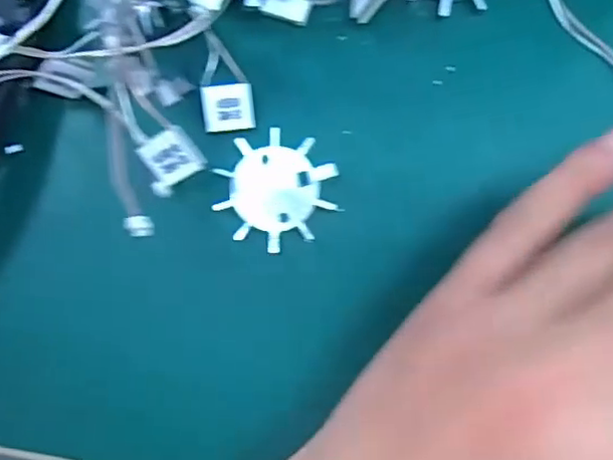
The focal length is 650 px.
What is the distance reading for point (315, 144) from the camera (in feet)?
0.729

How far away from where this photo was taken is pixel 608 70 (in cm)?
21.9

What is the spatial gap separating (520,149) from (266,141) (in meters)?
0.087

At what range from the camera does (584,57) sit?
0.221m

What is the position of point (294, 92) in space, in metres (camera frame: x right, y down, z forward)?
(-0.004, -0.048, 0.227)

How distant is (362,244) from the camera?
0.222 metres

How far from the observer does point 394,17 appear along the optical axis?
0.228 m

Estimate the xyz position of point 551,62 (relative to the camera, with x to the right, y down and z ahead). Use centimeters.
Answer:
(8.4, -5.7, 22.3)

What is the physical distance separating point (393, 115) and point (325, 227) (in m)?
0.046

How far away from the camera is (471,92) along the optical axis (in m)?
0.226

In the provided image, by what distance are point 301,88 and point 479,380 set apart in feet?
0.399

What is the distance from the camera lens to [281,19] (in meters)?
0.229

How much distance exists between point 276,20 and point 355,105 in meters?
0.041

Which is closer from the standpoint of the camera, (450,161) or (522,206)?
(522,206)

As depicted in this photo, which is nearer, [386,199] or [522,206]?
[522,206]

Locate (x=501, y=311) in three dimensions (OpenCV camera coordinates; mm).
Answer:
(48, 20, 160)

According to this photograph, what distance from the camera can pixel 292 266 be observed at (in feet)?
0.722

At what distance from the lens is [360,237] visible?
22.2cm

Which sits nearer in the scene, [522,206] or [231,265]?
[522,206]

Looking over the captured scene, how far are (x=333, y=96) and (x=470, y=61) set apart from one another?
4.9cm

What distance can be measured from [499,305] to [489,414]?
0.097 ft
